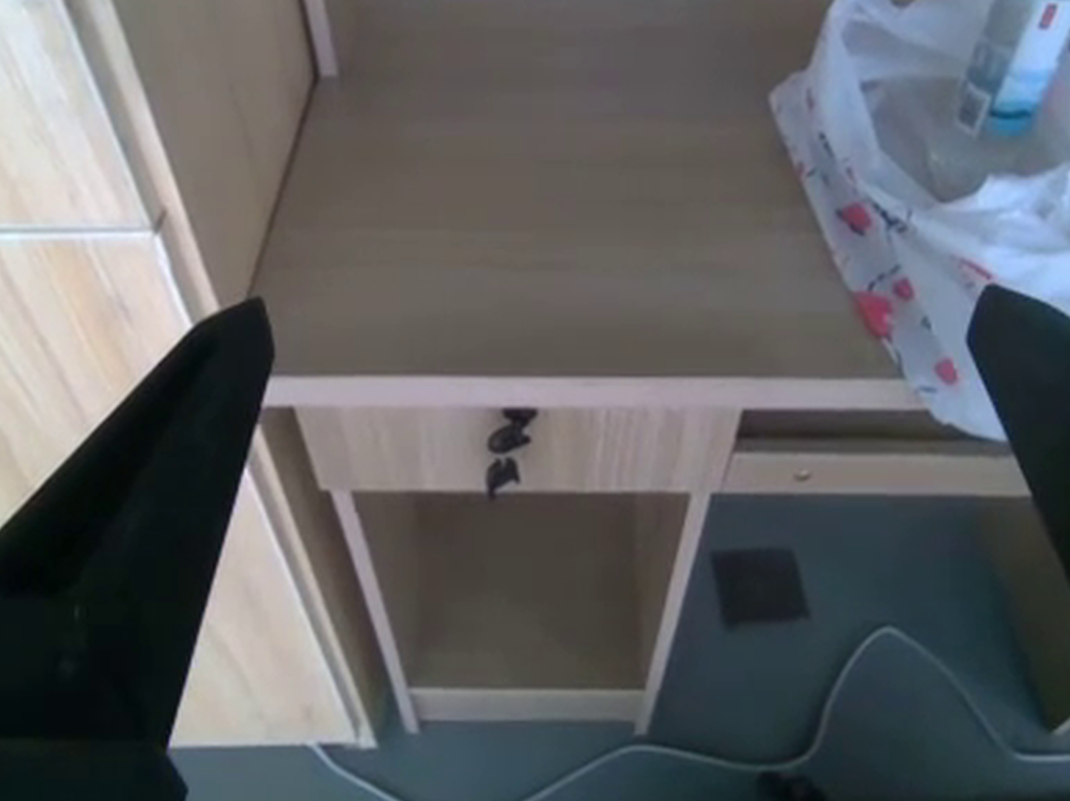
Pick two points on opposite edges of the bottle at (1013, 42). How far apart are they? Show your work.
True size ≈ 4.8 cm
Endpoints: (984, 31), (1058, 61)
Size in pixels = sqrt((1058 - 984)^2 + (61 - 31)^2) = 80 px
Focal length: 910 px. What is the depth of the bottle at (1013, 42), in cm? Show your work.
Depth = focal length * true size / size in pixels = 910 * 4.8 / 80 = 54.6 cm
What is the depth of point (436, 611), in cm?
100.6
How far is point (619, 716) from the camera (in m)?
1.02
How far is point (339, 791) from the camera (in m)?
1.00
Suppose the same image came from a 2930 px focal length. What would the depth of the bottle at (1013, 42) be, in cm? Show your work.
Depth = focal length * true size / size in pixels = 2930 * 4.8 / 80 = 175.8 cm
